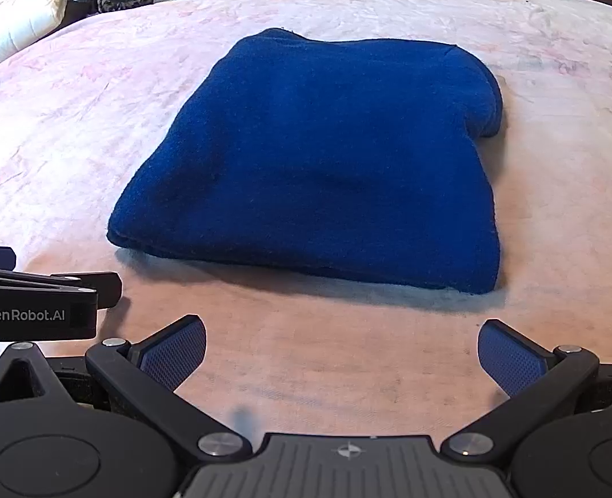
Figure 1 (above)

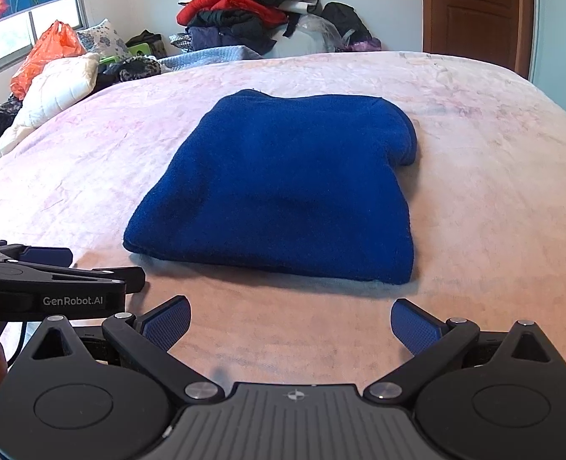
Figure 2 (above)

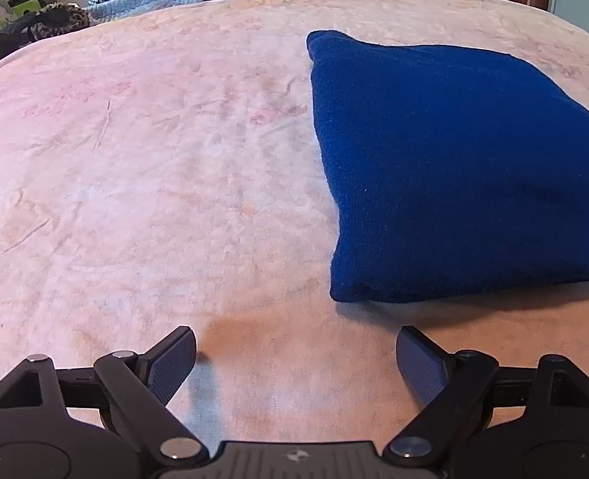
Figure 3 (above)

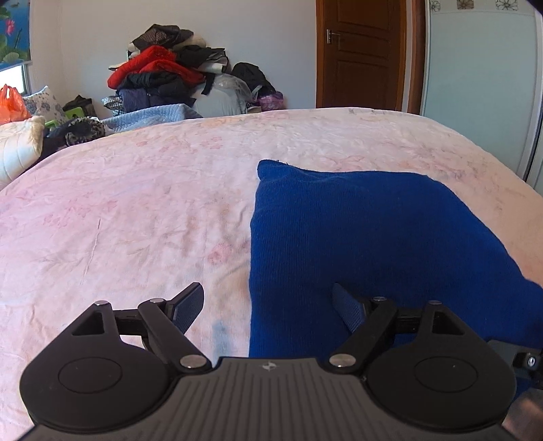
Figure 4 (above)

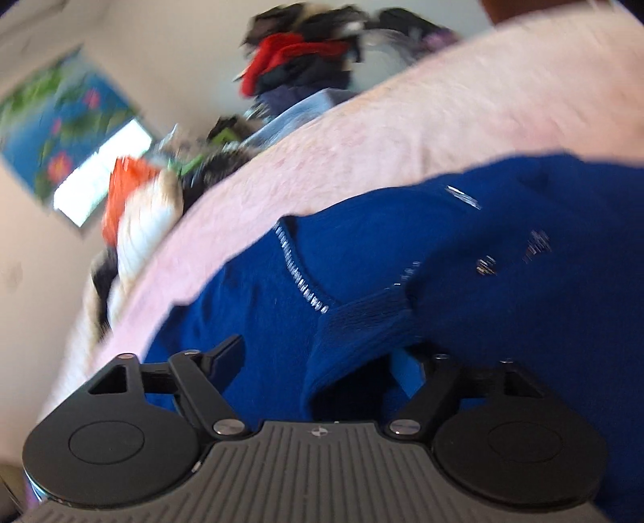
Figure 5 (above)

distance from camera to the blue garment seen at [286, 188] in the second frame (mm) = 227
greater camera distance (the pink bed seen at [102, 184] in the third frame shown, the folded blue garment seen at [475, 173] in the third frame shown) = pink bed
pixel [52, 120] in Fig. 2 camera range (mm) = 680
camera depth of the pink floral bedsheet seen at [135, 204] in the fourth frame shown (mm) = 292
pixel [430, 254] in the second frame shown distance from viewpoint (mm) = 190
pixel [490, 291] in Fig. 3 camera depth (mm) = 159
